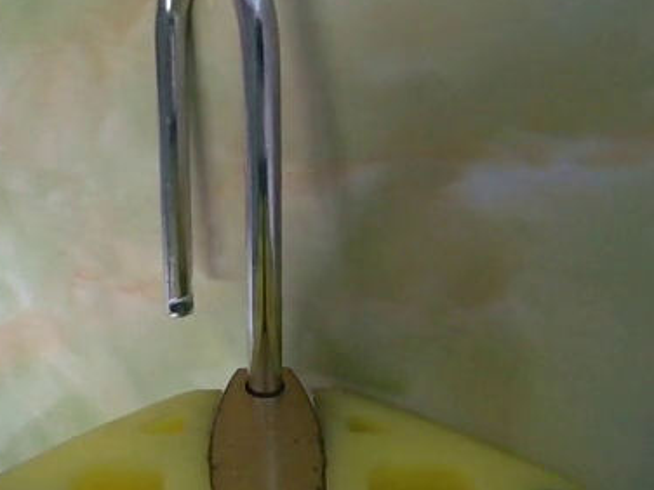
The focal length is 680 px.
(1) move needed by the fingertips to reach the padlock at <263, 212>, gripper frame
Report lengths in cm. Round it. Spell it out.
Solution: zero centimetres to the left, three centimetres up, zero centimetres back
